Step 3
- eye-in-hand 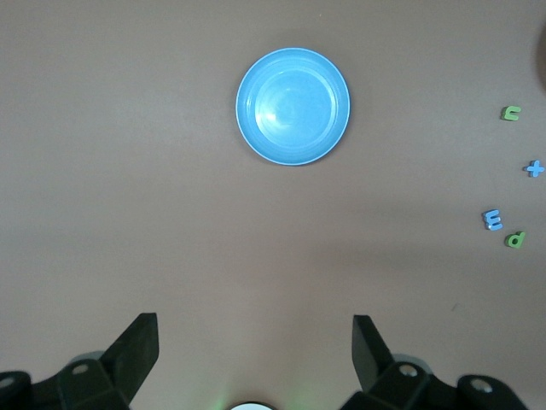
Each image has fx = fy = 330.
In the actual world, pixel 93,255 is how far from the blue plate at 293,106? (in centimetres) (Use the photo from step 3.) About 49.4 cm apart.
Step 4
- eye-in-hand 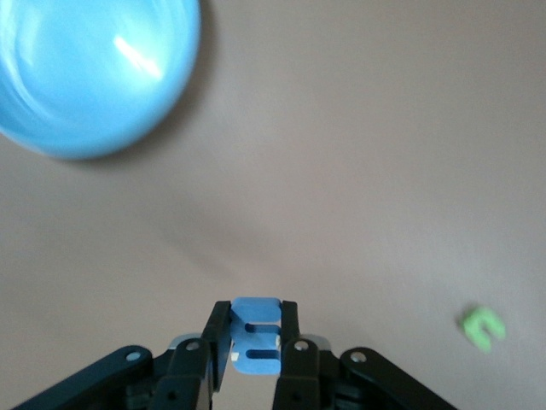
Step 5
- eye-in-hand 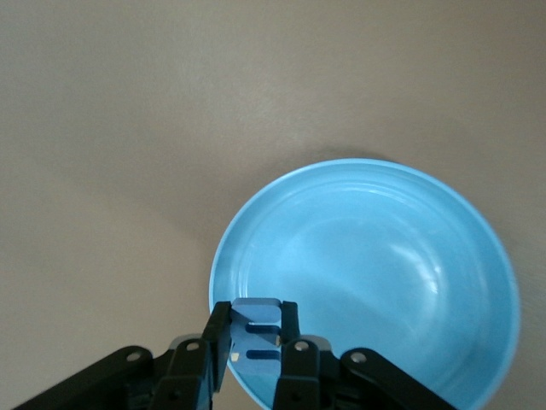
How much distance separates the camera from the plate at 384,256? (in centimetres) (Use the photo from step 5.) It's about 22.9 cm away.
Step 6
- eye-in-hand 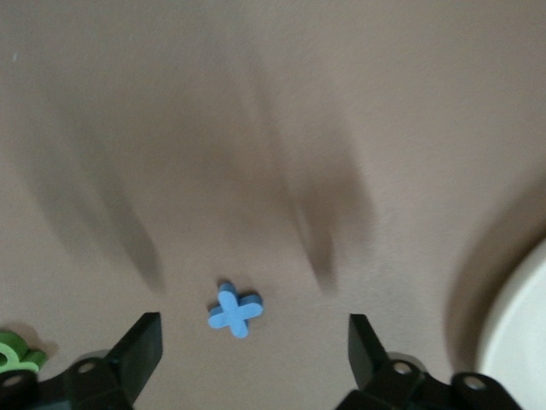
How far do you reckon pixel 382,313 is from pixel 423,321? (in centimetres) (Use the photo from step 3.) It comes to 8.3 cm.
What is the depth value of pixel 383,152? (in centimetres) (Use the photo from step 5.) The depth is 23.0 cm.
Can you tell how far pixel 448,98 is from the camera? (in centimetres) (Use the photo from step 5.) It's roughly 21.8 cm from the lens.
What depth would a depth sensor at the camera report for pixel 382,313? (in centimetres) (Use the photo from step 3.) 65.4 cm or so.
